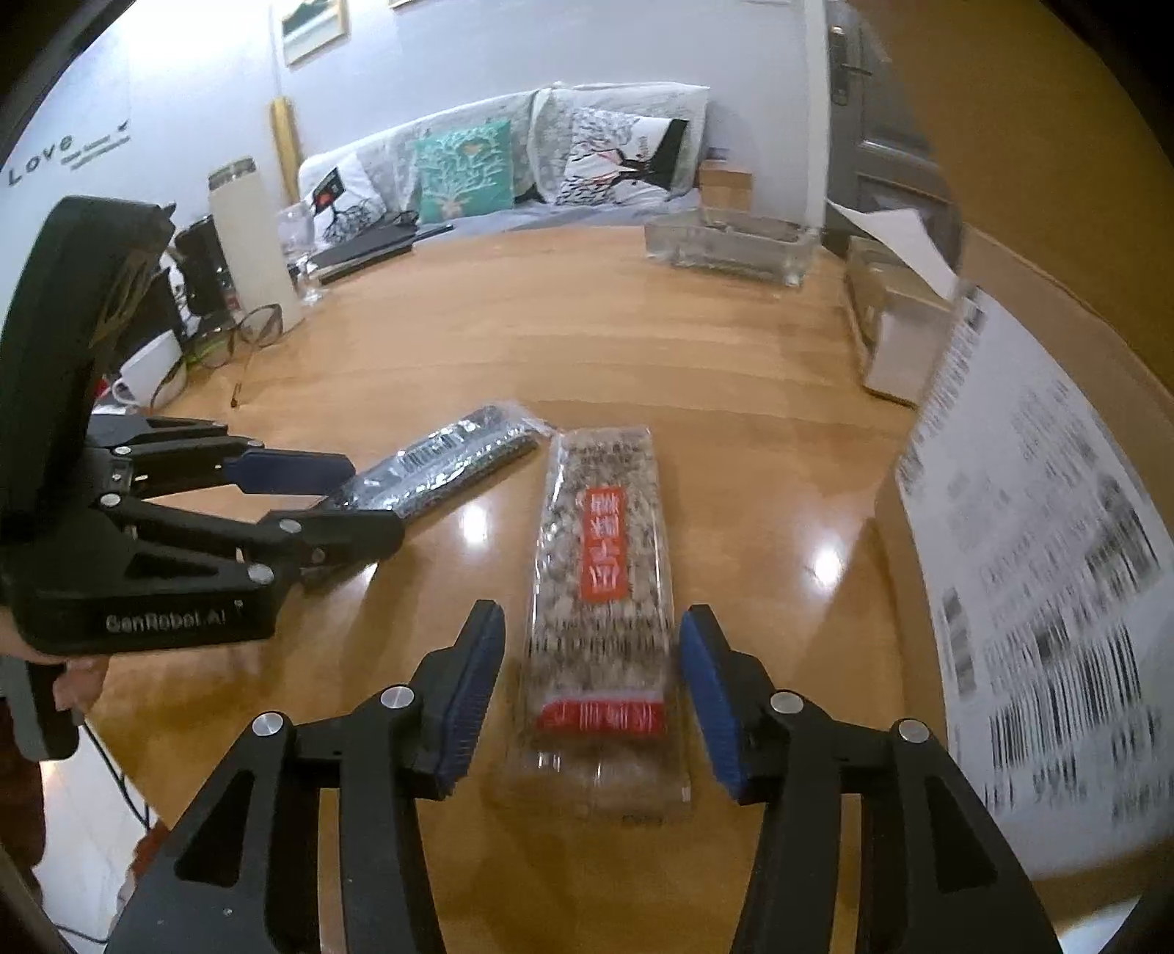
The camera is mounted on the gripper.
Would denying that the dark pack is to the right of the white bottle @ (250, 235) be a mistake? Format: JSON

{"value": "yes"}

Suppose the white bottle @ (250, 235) and the dark pack swapped positions. From the camera's view, which side of the white bottle @ (250, 235) would the dark pack sit on, left or right? Format: JSON

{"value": "left"}

First claim: the dark pack is closer to the camera than the white bottle @ (250, 235). Second claim: the white bottle @ (250, 235) is closer to the camera than the dark pack. Which should be rejected, the first claim or the second claim? Format: JSON

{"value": "the second claim"}

